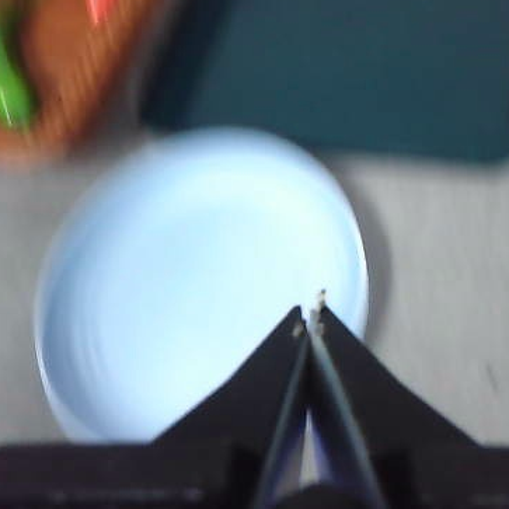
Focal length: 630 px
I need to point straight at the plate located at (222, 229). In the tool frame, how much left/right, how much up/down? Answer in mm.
Left: 56 mm; down: 90 mm
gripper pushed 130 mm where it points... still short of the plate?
Yep
